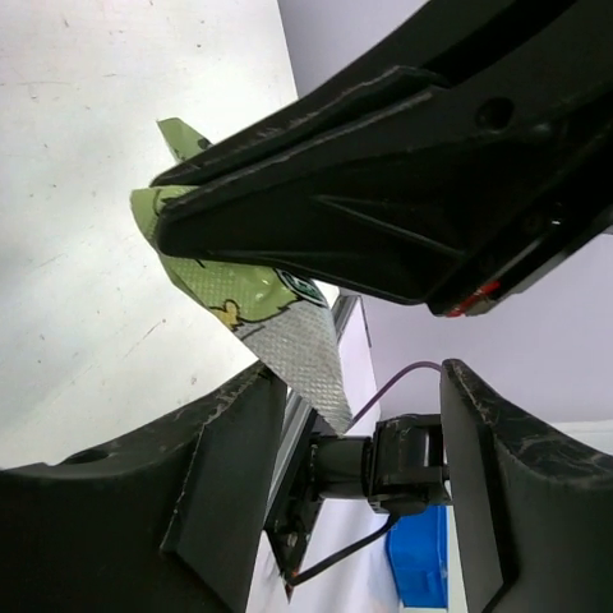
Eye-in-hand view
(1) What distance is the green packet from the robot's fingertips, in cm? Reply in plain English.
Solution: 3.4 centimetres in a straight line.
